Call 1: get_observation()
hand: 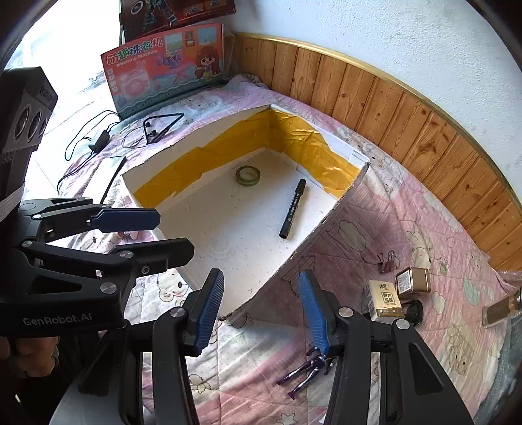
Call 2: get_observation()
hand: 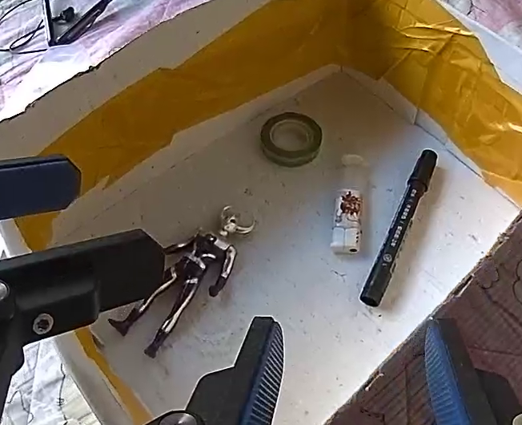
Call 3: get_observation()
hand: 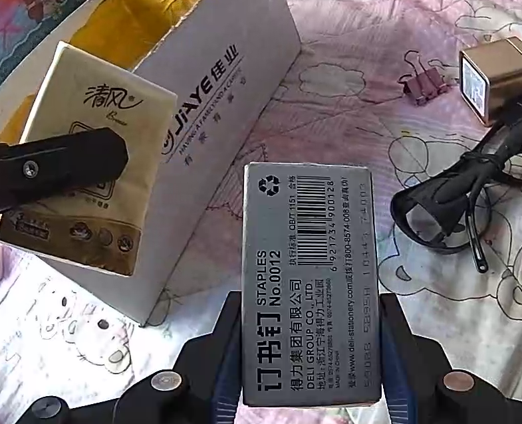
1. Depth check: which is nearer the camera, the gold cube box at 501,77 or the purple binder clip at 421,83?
the gold cube box
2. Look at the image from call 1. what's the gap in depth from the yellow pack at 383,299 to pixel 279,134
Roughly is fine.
14 centimetres
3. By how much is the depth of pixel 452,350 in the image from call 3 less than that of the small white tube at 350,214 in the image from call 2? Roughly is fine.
14 centimetres
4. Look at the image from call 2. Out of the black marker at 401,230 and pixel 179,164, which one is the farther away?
pixel 179,164
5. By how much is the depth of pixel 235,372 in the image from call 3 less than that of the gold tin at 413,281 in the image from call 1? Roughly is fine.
15 centimetres
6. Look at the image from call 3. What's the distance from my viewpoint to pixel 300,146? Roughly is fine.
31 centimetres
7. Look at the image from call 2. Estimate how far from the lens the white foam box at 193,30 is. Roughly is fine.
30 centimetres
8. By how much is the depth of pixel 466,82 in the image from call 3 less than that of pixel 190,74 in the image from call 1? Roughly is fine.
33 centimetres
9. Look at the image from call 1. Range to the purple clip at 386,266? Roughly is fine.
30 centimetres
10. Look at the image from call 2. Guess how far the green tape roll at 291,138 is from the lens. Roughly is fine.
38 centimetres
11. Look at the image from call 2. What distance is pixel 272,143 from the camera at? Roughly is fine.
37 centimetres
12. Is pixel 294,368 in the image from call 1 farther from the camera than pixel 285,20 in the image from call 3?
no
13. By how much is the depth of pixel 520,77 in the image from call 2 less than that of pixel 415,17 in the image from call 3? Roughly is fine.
8 centimetres
